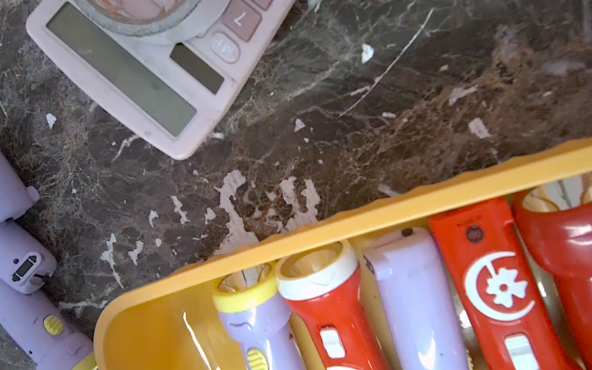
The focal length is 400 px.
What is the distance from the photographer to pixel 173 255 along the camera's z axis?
26.8cm

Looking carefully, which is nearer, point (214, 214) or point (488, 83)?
point (488, 83)

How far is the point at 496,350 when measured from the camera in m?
0.191

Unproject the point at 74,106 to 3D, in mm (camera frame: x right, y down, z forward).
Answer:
(-158, -52, 272)

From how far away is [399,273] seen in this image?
19.4cm

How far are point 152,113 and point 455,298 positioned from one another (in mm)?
185

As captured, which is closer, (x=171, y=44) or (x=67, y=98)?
(x=171, y=44)

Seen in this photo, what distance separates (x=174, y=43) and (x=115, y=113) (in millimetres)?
49

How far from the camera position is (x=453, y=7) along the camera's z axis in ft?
0.666

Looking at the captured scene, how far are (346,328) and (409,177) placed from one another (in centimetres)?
8.2

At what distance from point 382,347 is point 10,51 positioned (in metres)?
0.320

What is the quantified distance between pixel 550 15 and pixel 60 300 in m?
0.364

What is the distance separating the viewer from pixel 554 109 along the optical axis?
0.656ft

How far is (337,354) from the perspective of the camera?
0.690ft

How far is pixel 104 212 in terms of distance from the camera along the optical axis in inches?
11.01

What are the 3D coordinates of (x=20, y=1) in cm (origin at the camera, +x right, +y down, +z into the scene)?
(-19.5, -12.1, 26.9)

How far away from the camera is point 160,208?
0.871 feet

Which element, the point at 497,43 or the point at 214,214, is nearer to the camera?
the point at 497,43

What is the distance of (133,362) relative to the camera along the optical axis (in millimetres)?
214

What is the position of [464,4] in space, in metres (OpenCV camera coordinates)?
(0.081, -0.082, 0.202)

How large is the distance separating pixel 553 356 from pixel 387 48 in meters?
0.158
